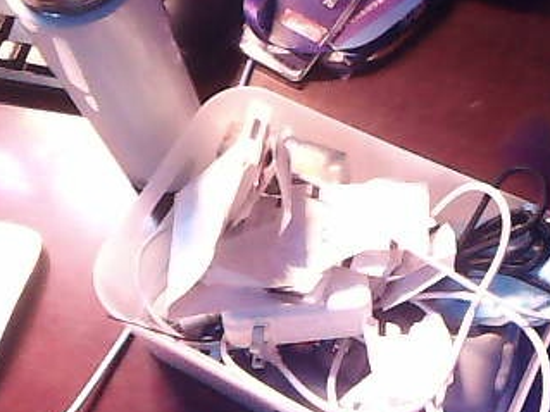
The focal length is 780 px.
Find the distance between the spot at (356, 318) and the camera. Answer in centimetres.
~41.0 cm
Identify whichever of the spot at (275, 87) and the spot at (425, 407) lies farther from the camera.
The spot at (275, 87)
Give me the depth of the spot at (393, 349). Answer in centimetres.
~40.3 cm
